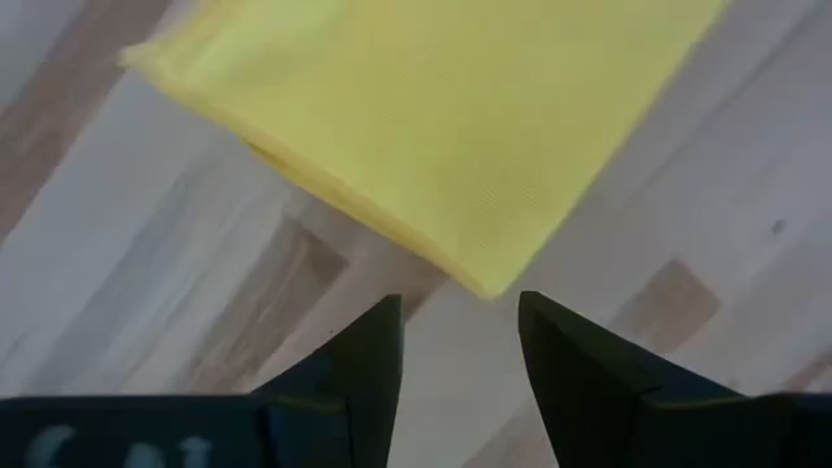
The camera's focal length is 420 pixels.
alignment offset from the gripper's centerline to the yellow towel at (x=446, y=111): 0.2 centimeters right, then 4.4 centimeters up
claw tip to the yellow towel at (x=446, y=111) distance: 11.7 centimeters
